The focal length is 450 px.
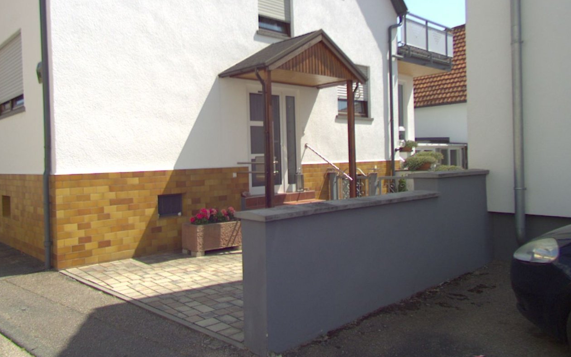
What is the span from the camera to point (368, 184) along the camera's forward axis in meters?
9.65

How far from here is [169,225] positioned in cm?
722

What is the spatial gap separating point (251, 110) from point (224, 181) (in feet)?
5.09

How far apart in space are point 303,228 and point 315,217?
0.46 m

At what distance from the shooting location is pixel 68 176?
19.6 feet

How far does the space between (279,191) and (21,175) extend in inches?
188

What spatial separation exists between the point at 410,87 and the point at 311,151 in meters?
6.84

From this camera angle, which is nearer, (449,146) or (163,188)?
(163,188)

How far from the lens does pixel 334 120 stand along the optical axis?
1035cm

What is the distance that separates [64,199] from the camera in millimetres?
5955

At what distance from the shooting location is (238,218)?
764cm

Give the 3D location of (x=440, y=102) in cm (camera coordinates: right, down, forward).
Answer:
(722, -352, 2223)

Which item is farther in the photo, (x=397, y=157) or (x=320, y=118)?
(x=397, y=157)

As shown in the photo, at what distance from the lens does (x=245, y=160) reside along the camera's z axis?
8.41m

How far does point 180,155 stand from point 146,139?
2.26 feet

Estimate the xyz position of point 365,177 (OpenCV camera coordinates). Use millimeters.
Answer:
(1647, -28, 9709)

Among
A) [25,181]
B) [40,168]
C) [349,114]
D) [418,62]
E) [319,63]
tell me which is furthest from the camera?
[418,62]

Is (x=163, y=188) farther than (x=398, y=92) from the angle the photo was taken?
No

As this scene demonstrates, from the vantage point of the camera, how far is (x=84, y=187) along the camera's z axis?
614 cm

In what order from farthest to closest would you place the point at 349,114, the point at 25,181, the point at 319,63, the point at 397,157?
the point at 397,157
the point at 349,114
the point at 319,63
the point at 25,181

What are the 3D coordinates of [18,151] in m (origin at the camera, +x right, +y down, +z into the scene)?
(-4.49, -0.43, 7.10)

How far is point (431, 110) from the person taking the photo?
23.0 meters

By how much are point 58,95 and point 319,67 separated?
441 cm
